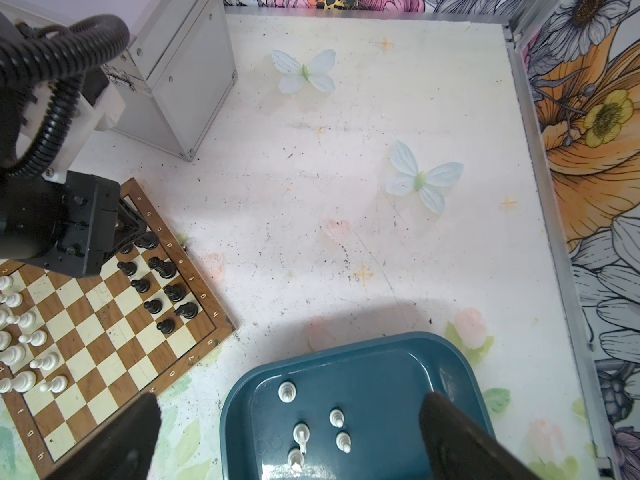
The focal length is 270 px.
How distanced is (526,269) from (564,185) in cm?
18.1

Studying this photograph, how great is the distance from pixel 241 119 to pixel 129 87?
0.158 meters

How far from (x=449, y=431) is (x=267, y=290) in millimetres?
276

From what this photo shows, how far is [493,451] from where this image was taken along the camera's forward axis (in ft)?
0.225

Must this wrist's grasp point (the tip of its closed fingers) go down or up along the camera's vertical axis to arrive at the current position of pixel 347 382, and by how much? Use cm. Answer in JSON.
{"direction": "down", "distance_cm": 10.0}

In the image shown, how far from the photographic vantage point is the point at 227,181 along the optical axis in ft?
1.218

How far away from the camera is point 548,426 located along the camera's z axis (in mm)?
329

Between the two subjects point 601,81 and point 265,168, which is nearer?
point 265,168

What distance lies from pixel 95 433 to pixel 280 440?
19.8cm

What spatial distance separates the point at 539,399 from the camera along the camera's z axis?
0.337 m

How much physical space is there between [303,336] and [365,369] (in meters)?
0.079

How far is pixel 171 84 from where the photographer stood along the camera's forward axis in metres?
0.288

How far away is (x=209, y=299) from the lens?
307mm

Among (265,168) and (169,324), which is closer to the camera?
(169,324)

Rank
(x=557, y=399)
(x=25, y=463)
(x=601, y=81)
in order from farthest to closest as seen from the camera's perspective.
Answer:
(x=601, y=81) > (x=557, y=399) > (x=25, y=463)

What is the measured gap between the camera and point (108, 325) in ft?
0.929

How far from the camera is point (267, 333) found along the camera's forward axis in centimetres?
31.8

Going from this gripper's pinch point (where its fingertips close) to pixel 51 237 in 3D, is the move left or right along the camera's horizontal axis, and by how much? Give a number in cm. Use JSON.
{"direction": "left", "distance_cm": 16.2}

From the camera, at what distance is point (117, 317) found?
28.7cm

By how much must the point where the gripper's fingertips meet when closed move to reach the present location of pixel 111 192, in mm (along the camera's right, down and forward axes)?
(-134, -86, 83)

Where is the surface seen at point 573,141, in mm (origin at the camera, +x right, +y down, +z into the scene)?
(380, -138, 464)

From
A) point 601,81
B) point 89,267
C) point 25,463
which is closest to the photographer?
point 89,267

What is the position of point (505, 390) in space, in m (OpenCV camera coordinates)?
(0.216, 0.167, 0.335)

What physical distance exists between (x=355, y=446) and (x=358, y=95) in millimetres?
449

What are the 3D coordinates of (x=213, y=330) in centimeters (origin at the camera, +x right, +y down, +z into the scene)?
(-12.5, 9.9, 29.7)

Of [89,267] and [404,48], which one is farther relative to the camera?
[404,48]

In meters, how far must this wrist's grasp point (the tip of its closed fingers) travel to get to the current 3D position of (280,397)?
0.230
